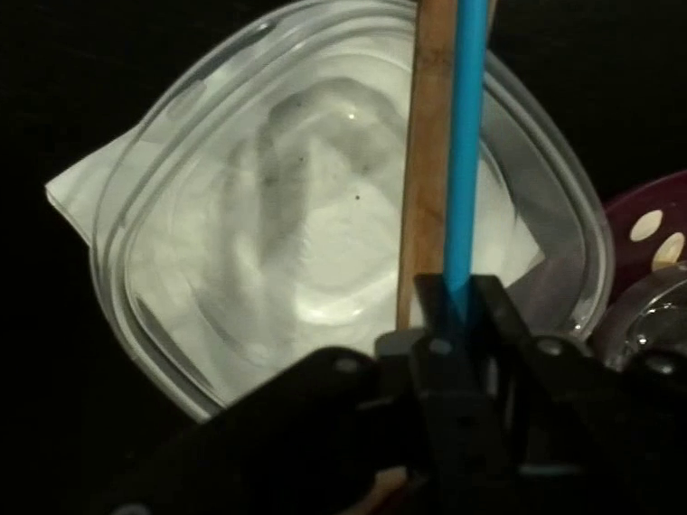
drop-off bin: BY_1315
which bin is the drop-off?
BY_1315
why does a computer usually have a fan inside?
It moves air over the hot parts to keep them from overheating.
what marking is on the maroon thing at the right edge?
pale oval spots
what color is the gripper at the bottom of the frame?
black
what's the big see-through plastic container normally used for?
It's normally used for holding or serving food.
Checking: how far is the spot seen at x=468, y=87 from the spot seen at x=428, y=133?
~51mm
Is the distance from the camera to the spot seen at x=468, y=87 greater than the distance to the point at x=381, y=98? Return a boolean.
false
